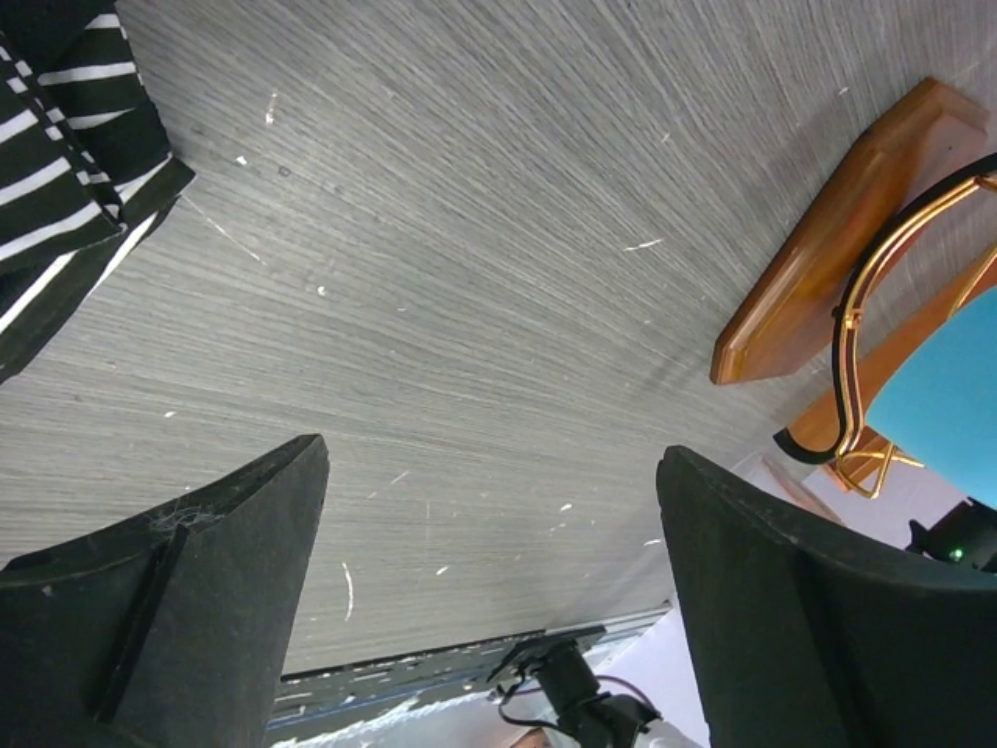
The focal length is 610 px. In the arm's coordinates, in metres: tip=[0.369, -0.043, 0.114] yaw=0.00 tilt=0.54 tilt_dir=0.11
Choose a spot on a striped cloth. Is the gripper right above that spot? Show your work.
Striped cloth: at (91, 178)
Where the gripper would land: (339, 235)
Gap right in the image ≈ -0.059 m
Gap up in the image ≈ 0.052 m
Image right, in the arm's axes = (cos(yaw), sin(yaw)) = (cos(0.00), sin(0.00)) = (1.000, 0.000)
Image up, in the arm's axes = (-sin(yaw), cos(yaw)) = (0.000, 1.000)
Move = gap right × image right + gap up × image up = -0.059 × (1.000, 0.000) + 0.052 × (0.000, 1.000) = (-0.059, 0.052) m
New position = tip + move = (0.369, -0.043) + (-0.059, 0.052) = (0.310, 0.009) m
Length of the move = √((-0.059)² + 0.052²) = 0.079 m
Lined up (within 0.02 m)? 0.079 ≥ 0.02, so no
